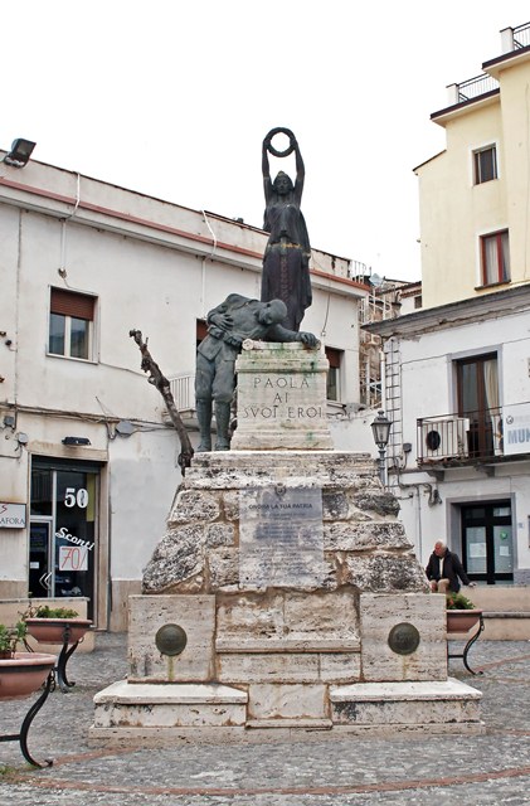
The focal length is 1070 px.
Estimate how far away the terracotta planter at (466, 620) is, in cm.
1032.0
